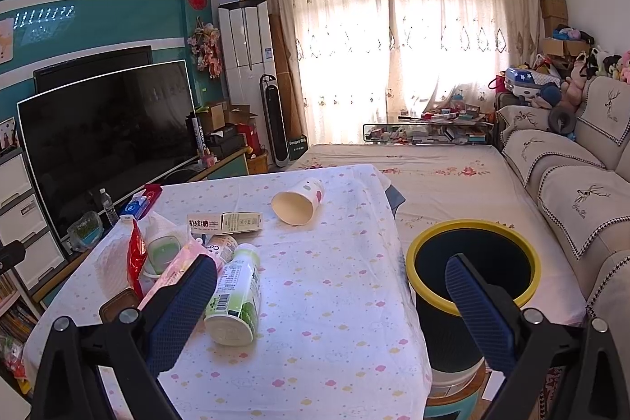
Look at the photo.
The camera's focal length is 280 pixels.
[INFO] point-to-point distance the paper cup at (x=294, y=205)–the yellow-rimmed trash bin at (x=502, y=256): 40.0 centimetres
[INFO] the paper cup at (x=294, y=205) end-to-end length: 9.2 centimetres
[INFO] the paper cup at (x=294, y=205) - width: 6.2 centimetres
